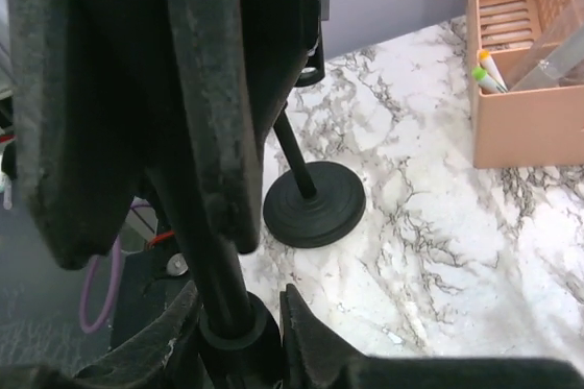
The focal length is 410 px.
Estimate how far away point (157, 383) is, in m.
0.067
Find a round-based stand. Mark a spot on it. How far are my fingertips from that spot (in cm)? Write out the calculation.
Where the fingertips would meet: at (250, 291), depth ≈ 14.9 cm
Round-based stand: at (314, 203), depth ≈ 42.8 cm
Forward = object depth - fingertip depth = 42.8 - 14.9 = 27.9 cm
Right of the fingertips ≈ 5.5 cm
Down from the fingertips ≈ -5.5 cm
Straight-line distance = √(forward² + right² + down²) = √(27.9² + 5.5² + (-5.5)²) = 29.0 cm
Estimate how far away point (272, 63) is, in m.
0.089
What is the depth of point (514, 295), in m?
0.327
